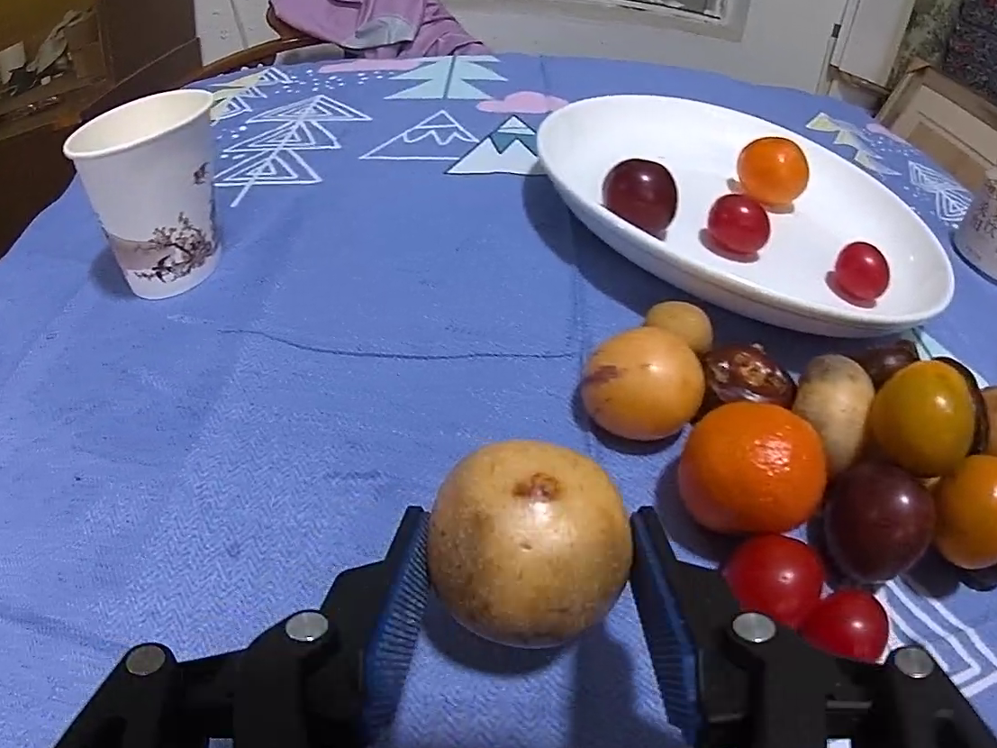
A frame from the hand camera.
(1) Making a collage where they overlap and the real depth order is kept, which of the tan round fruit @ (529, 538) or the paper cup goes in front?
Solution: the tan round fruit
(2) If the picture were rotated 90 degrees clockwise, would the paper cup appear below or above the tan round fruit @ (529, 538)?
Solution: above
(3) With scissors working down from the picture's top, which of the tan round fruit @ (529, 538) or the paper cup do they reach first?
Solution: the paper cup
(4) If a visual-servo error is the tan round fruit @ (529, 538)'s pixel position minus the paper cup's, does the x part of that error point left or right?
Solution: right
